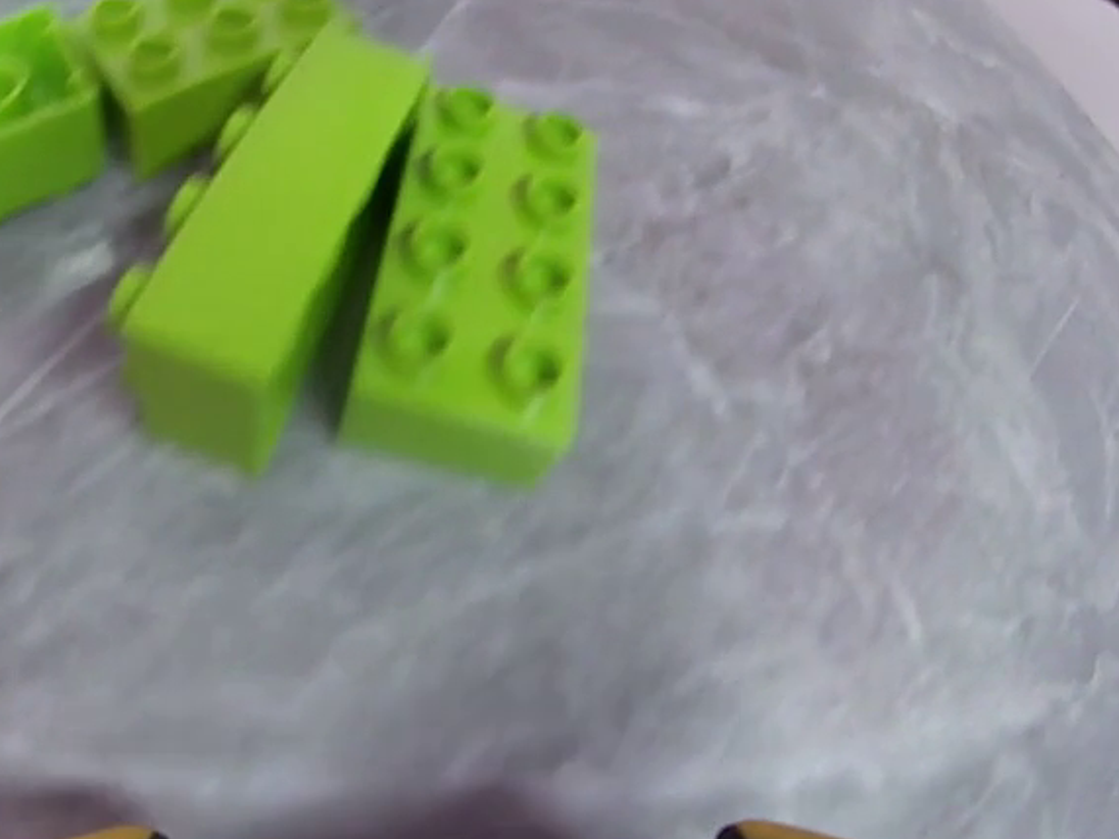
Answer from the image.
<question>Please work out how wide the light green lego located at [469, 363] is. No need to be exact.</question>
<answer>Just about 3 cm.</answer>
